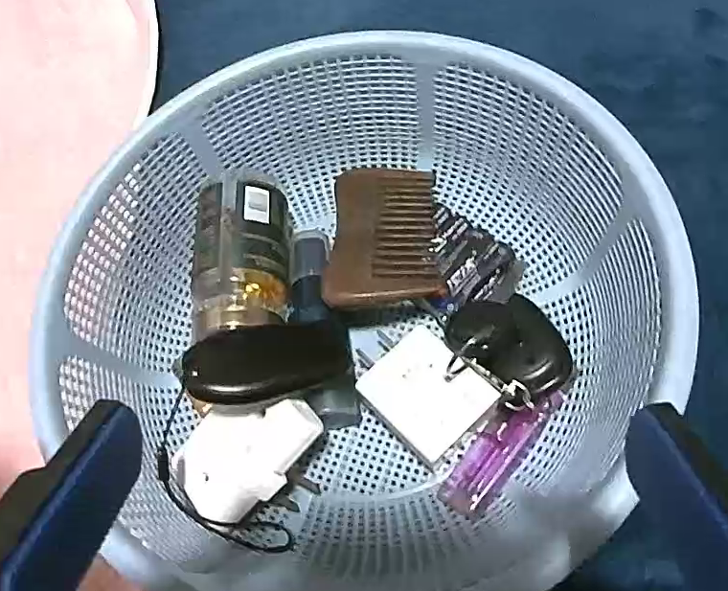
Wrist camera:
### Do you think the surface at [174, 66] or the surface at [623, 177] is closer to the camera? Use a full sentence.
Comparing the surface at [174, 66] and the surface at [623, 177], the smaller distance from the camera belongs to the surface at [623, 177].

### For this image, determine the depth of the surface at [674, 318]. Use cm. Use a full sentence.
From where the picture was taken, the surface at [674, 318] is about 16.4 centimetres away.

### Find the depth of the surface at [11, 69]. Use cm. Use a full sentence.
The surface at [11, 69] has a depth from the camera of 36.1 centimetres.

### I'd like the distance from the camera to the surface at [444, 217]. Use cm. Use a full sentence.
The surface at [444, 217] lies at roughly 25.0 centimetres from the camera.

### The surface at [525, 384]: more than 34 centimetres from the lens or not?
no

